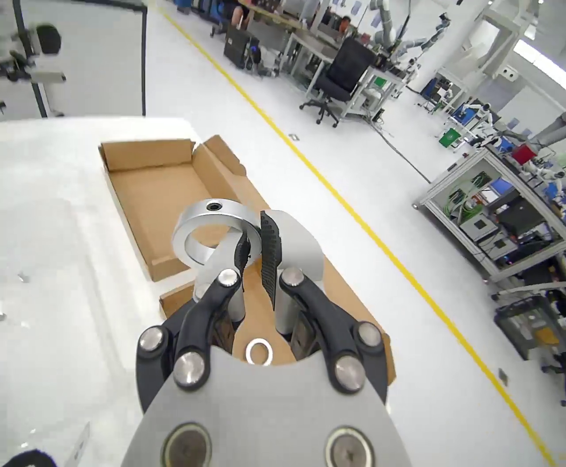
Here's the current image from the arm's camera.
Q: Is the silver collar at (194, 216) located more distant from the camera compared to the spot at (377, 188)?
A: Nope
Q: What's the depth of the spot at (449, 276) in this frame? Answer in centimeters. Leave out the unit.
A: 202.7
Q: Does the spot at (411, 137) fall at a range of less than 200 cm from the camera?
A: Nope
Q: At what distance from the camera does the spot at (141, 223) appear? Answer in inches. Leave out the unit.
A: 17.7
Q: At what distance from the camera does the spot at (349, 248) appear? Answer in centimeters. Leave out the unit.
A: 174.0
